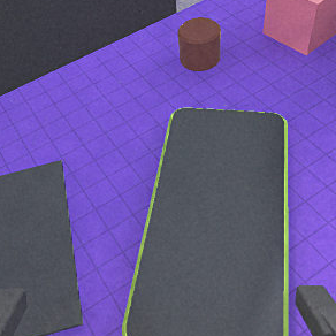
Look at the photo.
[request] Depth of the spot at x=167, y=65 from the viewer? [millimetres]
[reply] Approximately 285mm.
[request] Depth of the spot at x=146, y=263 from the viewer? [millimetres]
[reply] Approximately 189mm.
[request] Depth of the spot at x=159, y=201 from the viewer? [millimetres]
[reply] Approximately 209mm.
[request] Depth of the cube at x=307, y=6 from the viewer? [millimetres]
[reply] Approximately 254mm.
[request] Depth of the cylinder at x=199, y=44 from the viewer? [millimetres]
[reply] Approximately 259mm.
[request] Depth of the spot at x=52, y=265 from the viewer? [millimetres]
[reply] Approximately 199mm.
